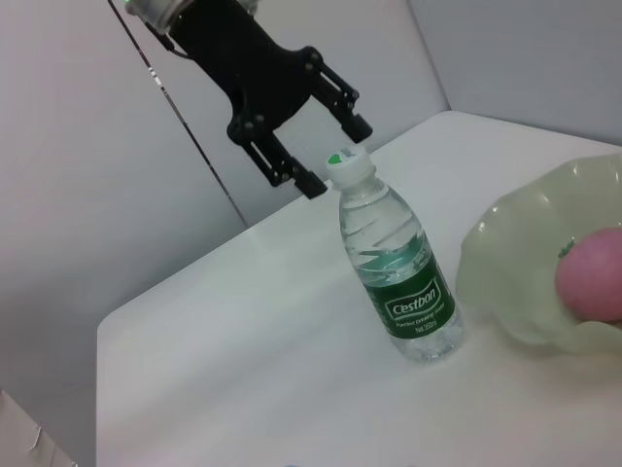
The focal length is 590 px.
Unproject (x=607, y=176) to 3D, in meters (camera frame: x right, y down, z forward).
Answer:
(0.237, -0.048, 0.485)

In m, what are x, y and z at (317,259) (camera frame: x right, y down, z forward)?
(0.000, 0.029, 0.689)

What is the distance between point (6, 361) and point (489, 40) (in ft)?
2.468

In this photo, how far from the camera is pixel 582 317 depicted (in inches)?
16.37

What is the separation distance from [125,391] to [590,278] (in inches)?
18.60

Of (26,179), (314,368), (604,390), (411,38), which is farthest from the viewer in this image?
(411,38)

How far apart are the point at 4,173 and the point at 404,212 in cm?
54.8

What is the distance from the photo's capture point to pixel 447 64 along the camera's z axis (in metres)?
0.829

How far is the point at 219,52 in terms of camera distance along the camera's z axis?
381mm

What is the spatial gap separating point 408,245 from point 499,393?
120 mm

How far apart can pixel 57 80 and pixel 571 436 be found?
0.673 metres

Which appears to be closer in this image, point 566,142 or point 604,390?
point 604,390

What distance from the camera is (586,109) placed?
62.4 centimetres

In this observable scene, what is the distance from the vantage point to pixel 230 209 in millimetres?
867

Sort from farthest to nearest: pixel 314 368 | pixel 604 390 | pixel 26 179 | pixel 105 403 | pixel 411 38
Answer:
pixel 411 38 > pixel 26 179 > pixel 105 403 > pixel 314 368 > pixel 604 390

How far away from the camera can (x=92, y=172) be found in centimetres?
77.3

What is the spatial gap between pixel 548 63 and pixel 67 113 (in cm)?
56.9

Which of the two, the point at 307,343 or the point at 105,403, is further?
the point at 105,403

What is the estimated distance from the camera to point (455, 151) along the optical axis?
0.767 meters

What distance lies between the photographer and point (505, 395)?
0.408 m

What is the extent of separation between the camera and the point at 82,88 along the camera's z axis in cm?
74.2

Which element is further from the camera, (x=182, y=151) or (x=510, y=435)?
(x=182, y=151)

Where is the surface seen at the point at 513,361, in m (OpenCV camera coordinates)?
(0.142, 0.092, 0.431)
